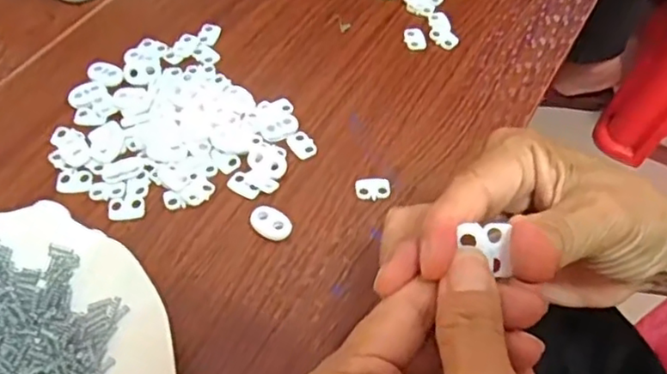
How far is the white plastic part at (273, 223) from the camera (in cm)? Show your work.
Endpoints: (251, 212), (290, 235)
Actual size ~ 2.3 cm
Size in pixels = sqrt((290 - 251)**2 + (235 - 212)**2) = 45 px
Focal length ~ 630 px
Depth = focal length * actual size / size in pixels = 630 * 2.3 / 45 = 32.2 cm
